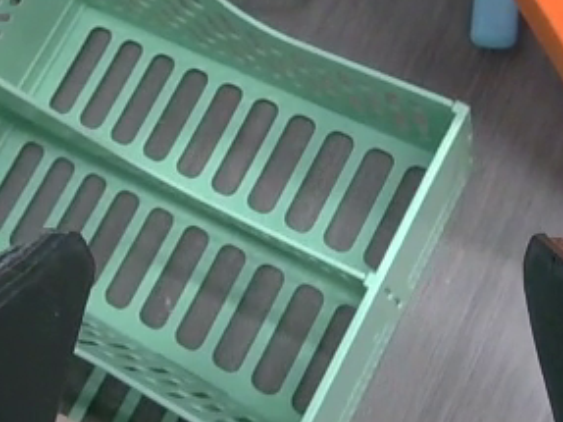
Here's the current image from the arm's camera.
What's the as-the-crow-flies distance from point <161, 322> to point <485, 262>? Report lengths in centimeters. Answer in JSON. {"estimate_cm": 17.1}
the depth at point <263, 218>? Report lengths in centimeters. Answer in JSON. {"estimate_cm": 41.3}
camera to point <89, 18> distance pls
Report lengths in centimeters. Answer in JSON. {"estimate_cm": 46.3}
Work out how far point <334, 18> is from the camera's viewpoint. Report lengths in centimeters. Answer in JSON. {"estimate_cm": 43.3}
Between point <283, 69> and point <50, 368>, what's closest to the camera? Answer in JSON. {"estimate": "point <50, 368>"}
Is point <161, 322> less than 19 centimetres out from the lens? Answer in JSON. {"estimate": false}
